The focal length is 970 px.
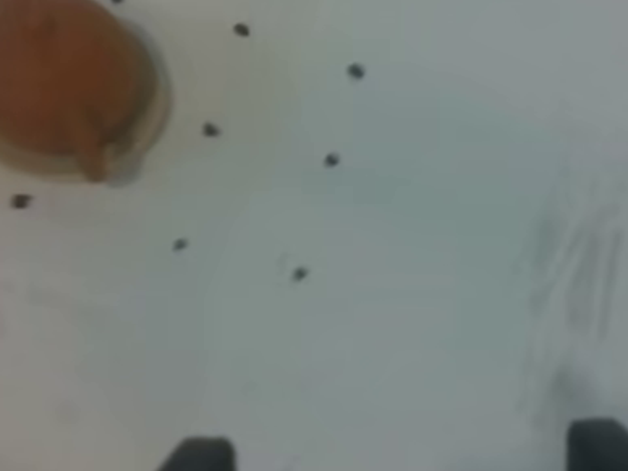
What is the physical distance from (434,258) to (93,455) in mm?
201

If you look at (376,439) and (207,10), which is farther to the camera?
(207,10)

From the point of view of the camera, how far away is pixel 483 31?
0.591 metres

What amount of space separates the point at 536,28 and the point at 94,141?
274 mm

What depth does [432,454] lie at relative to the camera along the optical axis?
0.480 metres

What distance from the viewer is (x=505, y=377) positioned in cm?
49.7

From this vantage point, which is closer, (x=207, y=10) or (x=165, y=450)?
(x=165, y=450)

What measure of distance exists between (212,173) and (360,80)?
4.16 inches

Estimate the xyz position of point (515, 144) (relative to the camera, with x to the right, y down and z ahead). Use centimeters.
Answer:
(11.6, -5.2, 55.7)

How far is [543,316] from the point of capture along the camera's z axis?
1.677 feet

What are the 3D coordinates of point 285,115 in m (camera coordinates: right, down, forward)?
(-0.016, -0.069, 0.560)

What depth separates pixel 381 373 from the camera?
0.497 metres

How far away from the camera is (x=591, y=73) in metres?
0.579

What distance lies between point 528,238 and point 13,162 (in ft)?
0.932

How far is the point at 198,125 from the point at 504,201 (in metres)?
0.178

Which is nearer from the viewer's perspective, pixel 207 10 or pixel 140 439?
pixel 140 439

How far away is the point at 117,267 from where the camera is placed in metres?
0.519

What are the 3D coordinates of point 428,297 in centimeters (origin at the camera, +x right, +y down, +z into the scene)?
(6.1, 3.3, 51.5)

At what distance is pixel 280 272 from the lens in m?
0.521

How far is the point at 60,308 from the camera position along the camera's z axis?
510 mm

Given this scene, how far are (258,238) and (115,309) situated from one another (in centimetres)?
8.3
